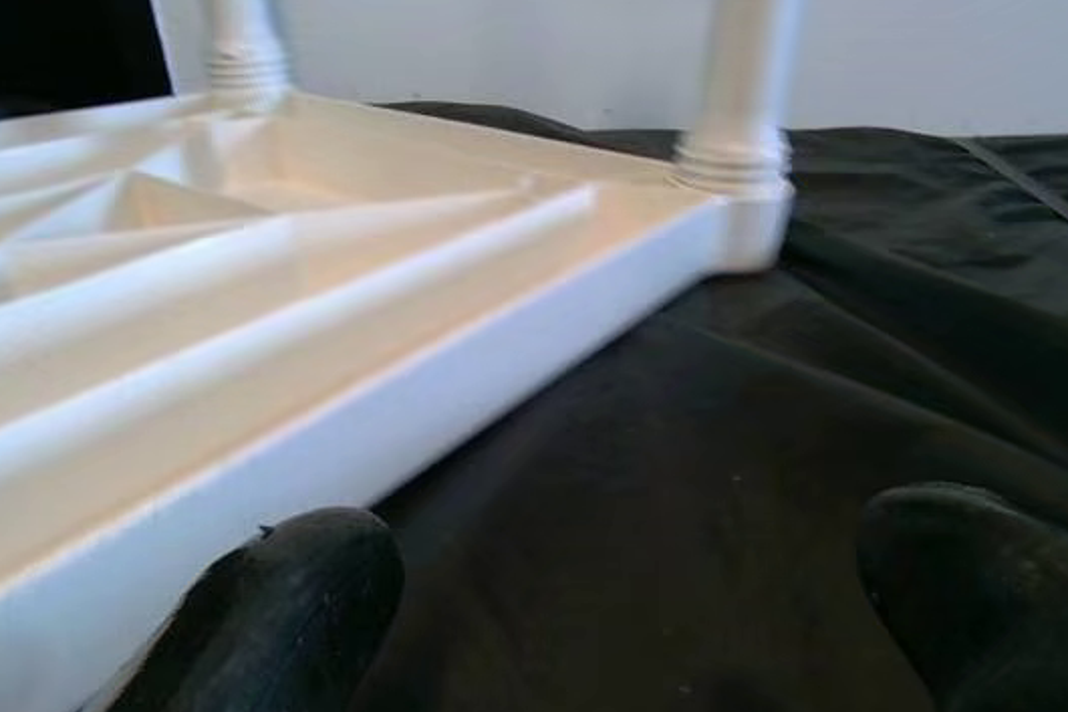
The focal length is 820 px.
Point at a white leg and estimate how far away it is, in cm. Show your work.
Position in the image: (246, 51)
Opposite edges: (210, 44), (278, 38)
Apparent size = √((278 − 210)² + (44 − 38)²) = 68 px
Physical size ≈ 3.1 cm
Distance from the camera = focal length × physical size / apparent size = 820 × 3.1 / 68 = 37.4 cm
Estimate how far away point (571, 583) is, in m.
0.169
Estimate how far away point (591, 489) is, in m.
0.198
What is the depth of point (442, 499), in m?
0.190
